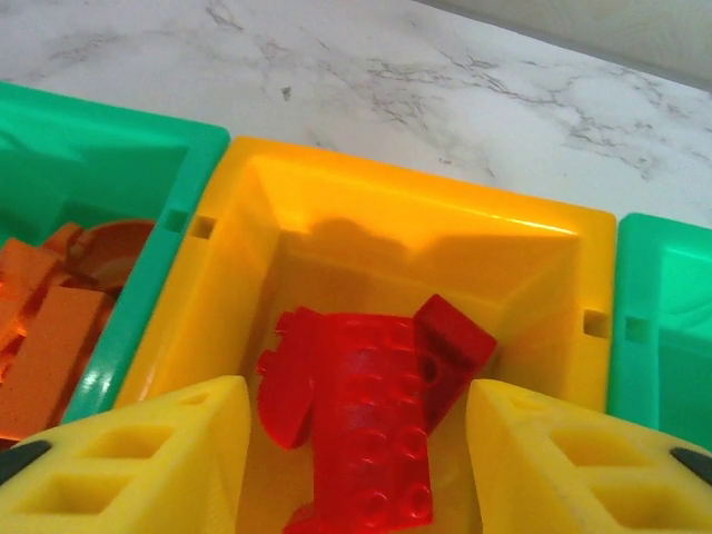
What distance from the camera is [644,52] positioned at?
0.254m

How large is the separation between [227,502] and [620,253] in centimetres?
11.7

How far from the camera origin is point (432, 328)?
6.47 inches

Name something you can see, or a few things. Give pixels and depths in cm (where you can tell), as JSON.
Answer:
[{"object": "red lego", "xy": [373, 434]}, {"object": "yellow container", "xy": [335, 189], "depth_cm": 13.8}]

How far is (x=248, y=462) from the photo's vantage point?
17.4cm

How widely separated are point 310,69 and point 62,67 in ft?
0.477

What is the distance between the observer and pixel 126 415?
7.3cm

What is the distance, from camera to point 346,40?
0.252m

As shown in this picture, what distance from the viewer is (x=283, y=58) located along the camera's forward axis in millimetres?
249

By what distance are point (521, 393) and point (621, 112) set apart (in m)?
0.213

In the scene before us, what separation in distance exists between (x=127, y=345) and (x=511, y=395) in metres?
0.097

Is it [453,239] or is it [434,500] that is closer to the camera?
[453,239]

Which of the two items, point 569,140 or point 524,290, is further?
point 569,140

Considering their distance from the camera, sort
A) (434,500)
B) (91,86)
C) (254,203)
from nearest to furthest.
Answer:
(254,203)
(434,500)
(91,86)

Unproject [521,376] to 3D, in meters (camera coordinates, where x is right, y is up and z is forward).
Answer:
(0.056, -0.038, 0.147)

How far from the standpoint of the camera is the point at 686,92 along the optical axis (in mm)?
234

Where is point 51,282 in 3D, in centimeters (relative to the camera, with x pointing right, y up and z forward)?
(-10.8, -0.6, 15.4)

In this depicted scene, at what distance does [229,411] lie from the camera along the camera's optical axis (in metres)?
0.082
